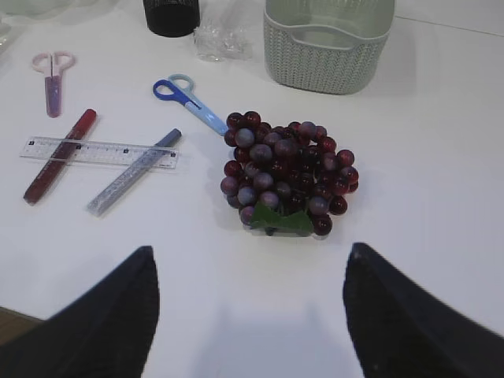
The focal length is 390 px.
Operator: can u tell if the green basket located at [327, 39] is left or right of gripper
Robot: I'd say right.
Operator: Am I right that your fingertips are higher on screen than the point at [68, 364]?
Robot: Yes.
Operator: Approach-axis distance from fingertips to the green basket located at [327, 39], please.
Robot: 376 mm from the fingertips.
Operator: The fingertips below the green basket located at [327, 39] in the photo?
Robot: Yes.
